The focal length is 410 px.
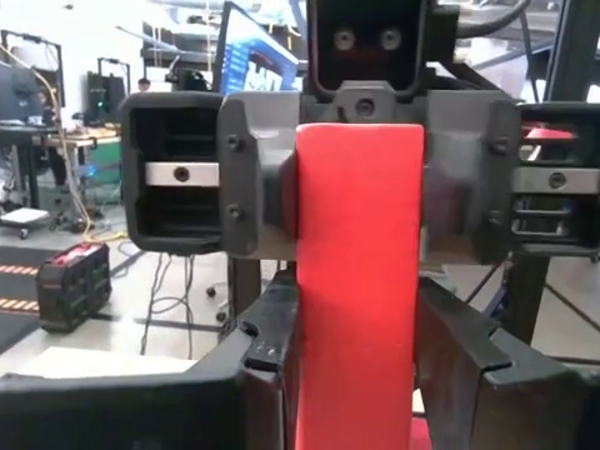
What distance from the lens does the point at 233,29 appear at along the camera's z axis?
95.2 centimetres

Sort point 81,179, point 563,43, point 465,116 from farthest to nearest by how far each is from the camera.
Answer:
1. point 81,179
2. point 563,43
3. point 465,116

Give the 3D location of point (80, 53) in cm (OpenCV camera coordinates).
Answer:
(-268.4, -211.0, 511.9)

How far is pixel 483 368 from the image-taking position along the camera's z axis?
0.224 feet

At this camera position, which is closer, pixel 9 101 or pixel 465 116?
pixel 465 116

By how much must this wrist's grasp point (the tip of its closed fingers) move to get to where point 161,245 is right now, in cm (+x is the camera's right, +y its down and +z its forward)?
(-7.3, -1.2, 5.9)

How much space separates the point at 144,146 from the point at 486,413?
0.14 metres

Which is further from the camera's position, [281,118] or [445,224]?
[281,118]

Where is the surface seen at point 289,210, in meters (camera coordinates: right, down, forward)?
(-0.002, -0.004, 0.102)

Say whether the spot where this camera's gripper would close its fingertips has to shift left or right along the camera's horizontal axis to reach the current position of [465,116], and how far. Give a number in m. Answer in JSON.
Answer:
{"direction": "right", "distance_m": 0.036}

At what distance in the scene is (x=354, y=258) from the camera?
100 millimetres

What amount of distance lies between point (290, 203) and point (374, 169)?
0.02 metres

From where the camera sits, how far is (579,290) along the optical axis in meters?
3.36

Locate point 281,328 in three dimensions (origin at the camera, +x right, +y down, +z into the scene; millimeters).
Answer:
(-3, 19, 76)

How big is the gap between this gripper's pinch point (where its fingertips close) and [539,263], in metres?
0.45

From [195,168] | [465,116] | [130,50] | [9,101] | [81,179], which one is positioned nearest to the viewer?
[465,116]

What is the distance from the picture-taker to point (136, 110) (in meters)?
0.15

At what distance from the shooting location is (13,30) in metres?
4.61

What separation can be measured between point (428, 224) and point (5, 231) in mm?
4968

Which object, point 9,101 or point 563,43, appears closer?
point 563,43

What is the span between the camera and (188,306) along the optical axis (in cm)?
276.6

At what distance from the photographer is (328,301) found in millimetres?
100

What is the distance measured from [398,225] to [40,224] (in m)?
5.06

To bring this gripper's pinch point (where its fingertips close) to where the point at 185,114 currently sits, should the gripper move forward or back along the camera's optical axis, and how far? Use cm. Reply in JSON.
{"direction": "forward", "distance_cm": 4.6}

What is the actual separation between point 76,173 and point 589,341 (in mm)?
5173

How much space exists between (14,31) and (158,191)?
5870 millimetres

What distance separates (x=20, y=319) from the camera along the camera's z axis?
8.421 ft
